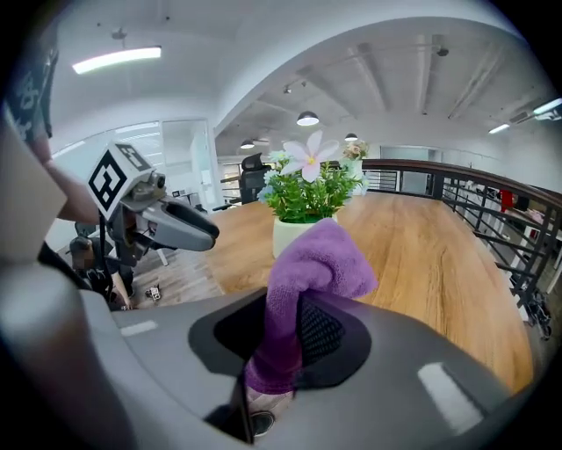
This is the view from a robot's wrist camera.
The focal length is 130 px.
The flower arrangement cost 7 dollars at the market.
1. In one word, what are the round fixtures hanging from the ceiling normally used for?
Lighting
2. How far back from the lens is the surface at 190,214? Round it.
20 cm
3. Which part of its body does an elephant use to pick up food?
An elephant picks up food with its trunk.
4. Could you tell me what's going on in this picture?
A gripper holds a fuzzy purple cloth beside a wooden table with a potted flower arrangement, in a bright white room with a second gripper at the left.
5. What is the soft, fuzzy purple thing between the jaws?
A purple cloth
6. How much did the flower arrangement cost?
7 dollars
